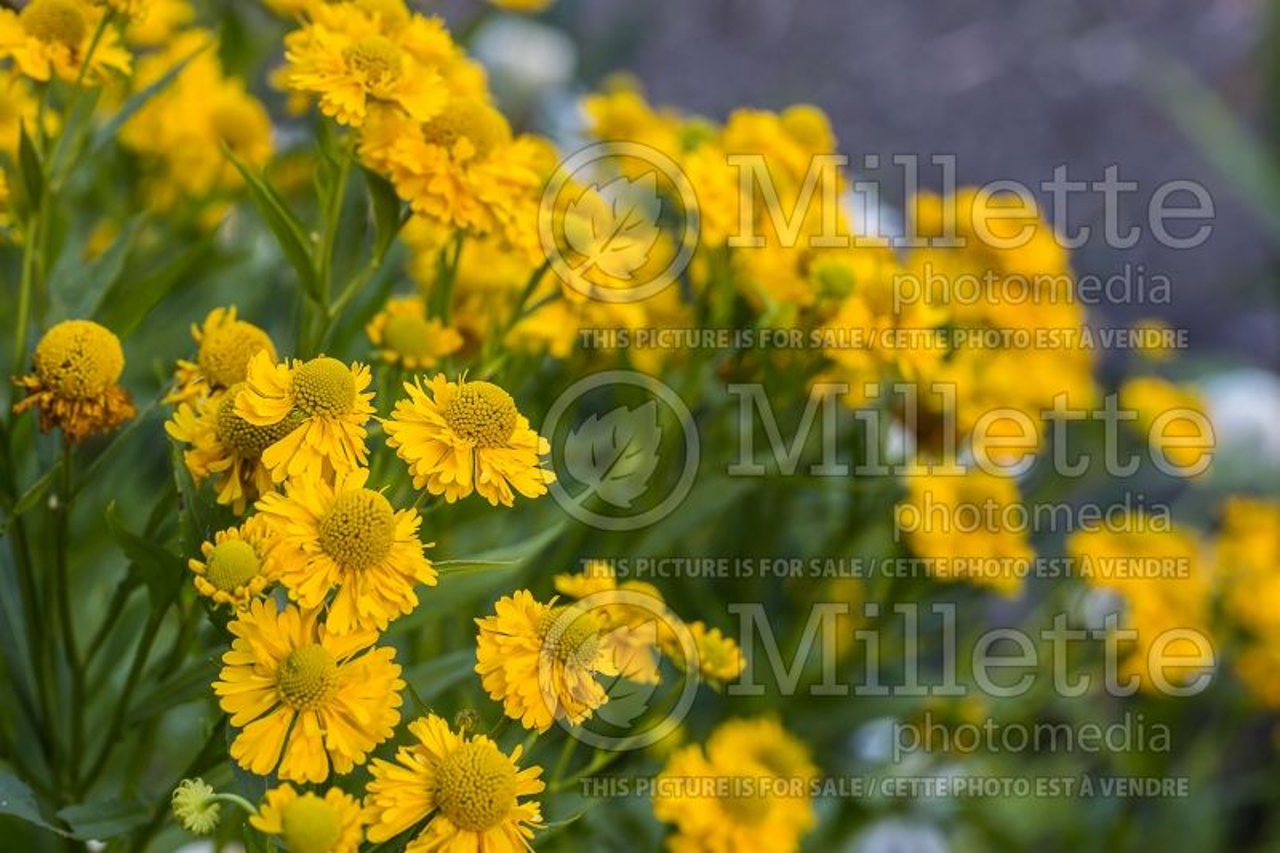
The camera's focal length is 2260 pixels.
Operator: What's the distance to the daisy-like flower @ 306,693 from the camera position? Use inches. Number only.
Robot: 19
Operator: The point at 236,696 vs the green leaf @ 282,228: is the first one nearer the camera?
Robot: yep
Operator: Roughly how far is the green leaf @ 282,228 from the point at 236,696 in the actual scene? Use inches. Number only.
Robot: 5
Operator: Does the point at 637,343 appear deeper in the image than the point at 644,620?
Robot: yep
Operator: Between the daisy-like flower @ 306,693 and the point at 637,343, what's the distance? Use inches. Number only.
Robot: 9
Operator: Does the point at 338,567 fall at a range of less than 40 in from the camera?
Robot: yep
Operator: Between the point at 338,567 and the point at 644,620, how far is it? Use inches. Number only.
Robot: 4
